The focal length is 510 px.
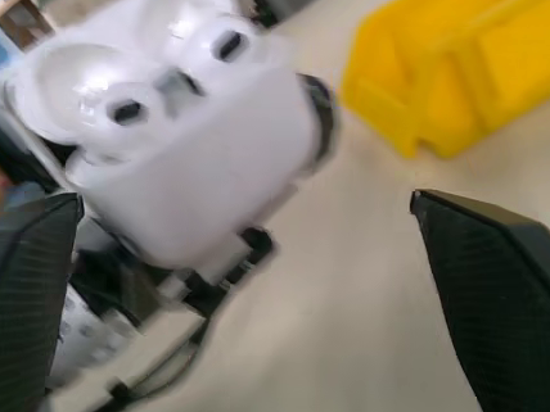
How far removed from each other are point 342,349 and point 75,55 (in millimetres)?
207

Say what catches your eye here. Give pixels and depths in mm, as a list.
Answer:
- earbuds (129,126): 111 mm

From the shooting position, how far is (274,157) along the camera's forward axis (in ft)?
0.409

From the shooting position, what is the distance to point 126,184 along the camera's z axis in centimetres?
11.4

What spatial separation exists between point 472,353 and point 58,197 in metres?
0.079

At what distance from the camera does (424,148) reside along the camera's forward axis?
0.370 metres

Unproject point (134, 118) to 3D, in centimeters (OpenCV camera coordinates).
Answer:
(-3.2, -2.0, 11.2)

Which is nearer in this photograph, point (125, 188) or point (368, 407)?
point (125, 188)

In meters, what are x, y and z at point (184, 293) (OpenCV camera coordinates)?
(-0.037, 0.035, 0.203)

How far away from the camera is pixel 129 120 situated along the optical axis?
11.2 cm

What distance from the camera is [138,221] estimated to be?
0.120 metres

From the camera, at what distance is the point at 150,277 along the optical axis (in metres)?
0.188

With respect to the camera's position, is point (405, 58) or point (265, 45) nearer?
point (265, 45)

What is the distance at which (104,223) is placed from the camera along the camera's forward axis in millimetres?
140

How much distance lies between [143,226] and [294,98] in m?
0.048

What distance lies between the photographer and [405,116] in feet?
1.110

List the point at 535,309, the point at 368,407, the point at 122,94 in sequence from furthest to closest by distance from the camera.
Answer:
1. the point at 368,407
2. the point at 122,94
3. the point at 535,309

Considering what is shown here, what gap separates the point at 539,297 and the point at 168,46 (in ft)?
0.306
